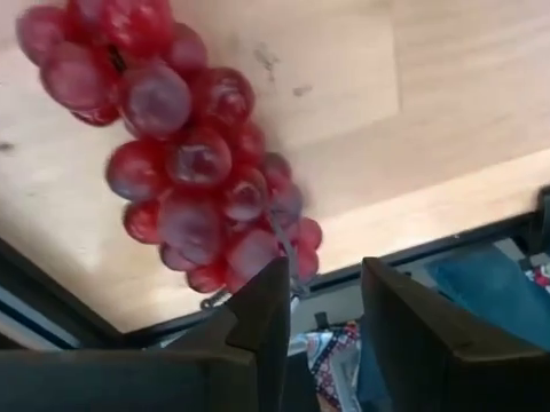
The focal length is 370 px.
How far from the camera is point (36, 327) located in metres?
0.189

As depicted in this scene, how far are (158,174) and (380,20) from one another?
0.291 ft

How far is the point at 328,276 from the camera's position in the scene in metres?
0.219

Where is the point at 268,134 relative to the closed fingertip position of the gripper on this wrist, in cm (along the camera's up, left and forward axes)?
(4.9, 1.6, 3.9)

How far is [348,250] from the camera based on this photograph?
20.4 centimetres

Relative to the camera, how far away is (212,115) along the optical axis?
0.343 feet

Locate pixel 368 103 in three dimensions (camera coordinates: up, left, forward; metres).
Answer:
(0.040, -0.037, 0.144)

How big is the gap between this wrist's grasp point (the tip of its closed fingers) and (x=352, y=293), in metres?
0.134

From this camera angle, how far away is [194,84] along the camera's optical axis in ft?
0.341

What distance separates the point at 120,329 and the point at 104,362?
215mm

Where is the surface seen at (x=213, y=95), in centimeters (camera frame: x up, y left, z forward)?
(3.0, 1.7, 10.3)

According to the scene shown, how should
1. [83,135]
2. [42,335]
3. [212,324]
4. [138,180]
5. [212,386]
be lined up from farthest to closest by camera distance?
[42,335]
[83,135]
[138,180]
[212,324]
[212,386]

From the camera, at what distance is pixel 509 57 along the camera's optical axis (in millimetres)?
137

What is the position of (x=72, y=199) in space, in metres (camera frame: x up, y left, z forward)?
(0.003, 0.085, 0.158)

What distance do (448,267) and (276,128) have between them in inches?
5.77

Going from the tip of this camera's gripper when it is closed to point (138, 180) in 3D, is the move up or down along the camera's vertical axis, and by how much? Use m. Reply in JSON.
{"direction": "up", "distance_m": 0.027}

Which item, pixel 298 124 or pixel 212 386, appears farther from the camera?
pixel 298 124

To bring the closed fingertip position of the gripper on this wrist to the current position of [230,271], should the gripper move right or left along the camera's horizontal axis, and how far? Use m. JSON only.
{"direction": "left", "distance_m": 0.030}

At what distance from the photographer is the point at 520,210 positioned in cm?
19.8

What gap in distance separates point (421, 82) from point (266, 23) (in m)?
0.064

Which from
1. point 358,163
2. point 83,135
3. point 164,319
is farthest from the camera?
point 164,319

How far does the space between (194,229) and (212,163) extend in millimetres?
21

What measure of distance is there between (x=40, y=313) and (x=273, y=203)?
0.449 ft

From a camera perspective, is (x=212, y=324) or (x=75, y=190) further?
(x=75, y=190)

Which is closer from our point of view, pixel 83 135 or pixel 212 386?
pixel 212 386

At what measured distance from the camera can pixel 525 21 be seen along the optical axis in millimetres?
129

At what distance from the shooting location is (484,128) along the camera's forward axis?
159 millimetres
